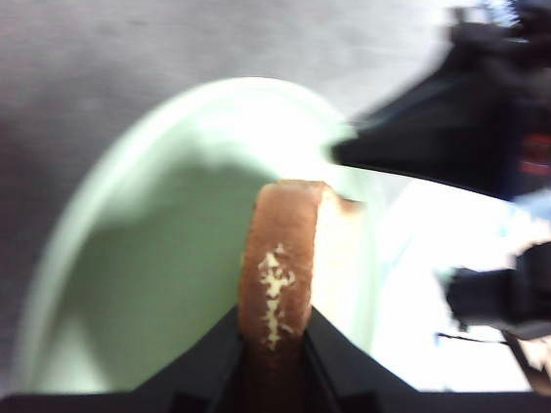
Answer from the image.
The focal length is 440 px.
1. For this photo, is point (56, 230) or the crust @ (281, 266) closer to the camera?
The crust @ (281, 266), by the look of it.
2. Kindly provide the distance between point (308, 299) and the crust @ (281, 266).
1.0 cm
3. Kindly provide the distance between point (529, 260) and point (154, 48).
38.7 cm or so.
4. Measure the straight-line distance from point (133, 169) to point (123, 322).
Somewhere around 7.0 cm.
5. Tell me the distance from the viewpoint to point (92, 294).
Depth: 19.0 cm.
